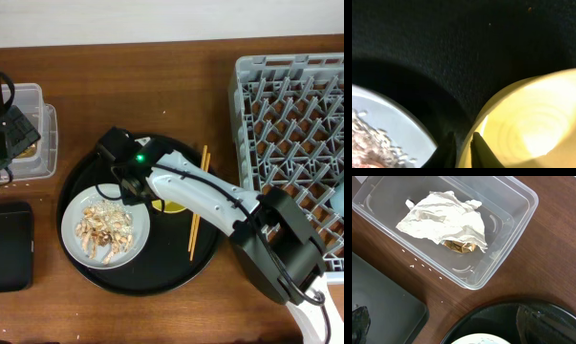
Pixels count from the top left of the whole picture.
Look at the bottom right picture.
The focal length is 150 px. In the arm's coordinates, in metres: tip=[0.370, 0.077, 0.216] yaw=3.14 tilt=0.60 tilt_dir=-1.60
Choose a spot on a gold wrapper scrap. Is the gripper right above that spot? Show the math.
Gold wrapper scrap: at (459, 246)
Going straight down, the gripper lands at: (442, 292)
Offset right in the image ≈ 0.032 m
Offset up in the image ≈ 0.090 m
Image right, in the arm's axes = (cos(yaw), sin(yaw)) = (cos(3.14), sin(3.14)) = (-1.000, 0.002)
Image up, in the arm's axes = (-sin(yaw), cos(yaw)) = (-0.002, -1.000)
Move = offset right × image right + offset up × image up = 0.032 × (-1.000, 0.002) + 0.090 × (-0.002, -1.000) = (-0.032, -0.090) m
Target = tip + move = (0.370, 0.077) + (-0.032, -0.090) = (0.338, -0.013) m
Length of the move = √((-0.032)² + (-0.090)²) = 0.096 m
Lined up (within 0.02 m)? 0.096 ≥ 0.02, so no
